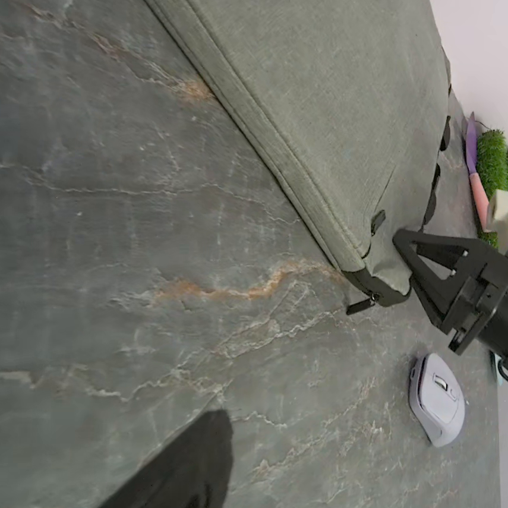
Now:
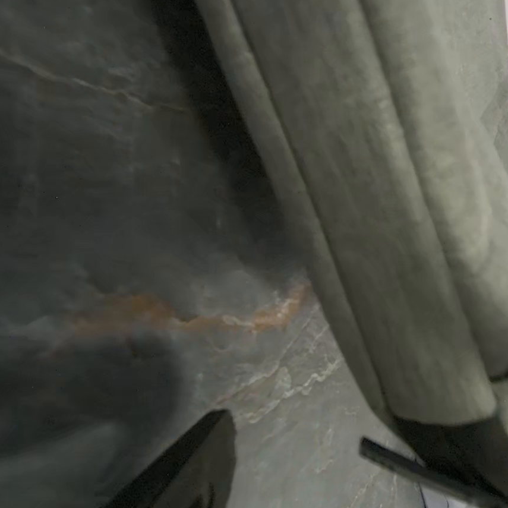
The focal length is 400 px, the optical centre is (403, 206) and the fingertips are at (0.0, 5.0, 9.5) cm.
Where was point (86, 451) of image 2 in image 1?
[171, 348]
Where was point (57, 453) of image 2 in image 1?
[160, 347]
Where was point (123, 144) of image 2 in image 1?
[166, 213]
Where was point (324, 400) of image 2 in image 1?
[307, 342]
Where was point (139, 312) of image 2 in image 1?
[185, 288]
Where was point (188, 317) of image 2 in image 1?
[209, 291]
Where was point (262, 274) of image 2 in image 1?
[249, 267]
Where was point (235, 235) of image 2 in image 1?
[229, 248]
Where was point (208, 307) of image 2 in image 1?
[220, 285]
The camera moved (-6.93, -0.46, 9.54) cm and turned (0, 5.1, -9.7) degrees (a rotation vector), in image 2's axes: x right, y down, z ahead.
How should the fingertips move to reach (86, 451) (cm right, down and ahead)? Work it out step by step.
In image 1: (171, 348)
Lens distortion: small
Without the rotation = (171, 348) rotated by (0, -5.1, 9.7) degrees = (98, 310)
Parallax in y = 310 − 451 = -141 px
Pixels from centre = 310 − 206 = 104 px
Depth = (focal length × move down − pixels from centre × move ahead) / parallax = (400 × (-0.46) − 104 × 9.54) / (-141) = (-184 − 992.16) / (-141) = -1176.16 / (-141) = 8.3 cm
Right of the camera ≈ -6.6 cm
Down from the camera ≈ 4.8 cm
Offset = (right, down, depth) − fingertips = (-6.6, 4.8, 8.3) − (0.0, 5.0, 9.5) = (-6.6, -0.2, -1.2) cm
Between the fingers? no
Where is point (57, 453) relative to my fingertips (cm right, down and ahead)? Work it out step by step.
In image 1: (160, 347)
Lens distortion: small
Without the rotation = (160, 347) rotated by (0, -5.1, 9.7) degrees = (86, 307)
Parallax in y = 307 − 453 = -146 px
Pixels from centre = 307 − 206 = 101 px
Depth = (focal length × move down − pixels from centre × move ahead) / parallax = (400 × (-0.46) − 101 × 9.54) / (-146) = (-184 − 963.54) / (-146) = -1147.54 / (-146) = 7.9 cm
Right of the camera ≈ -6.8 cm
Down from the camera ≈ 4.6 cm
Offset = (right, down, depth) − fingertips = (-6.8, 4.6, 7.9) − (0.0, 5.0, 9.5) = (-6.8, -0.4, -1.6) cm
Between the fingers? no
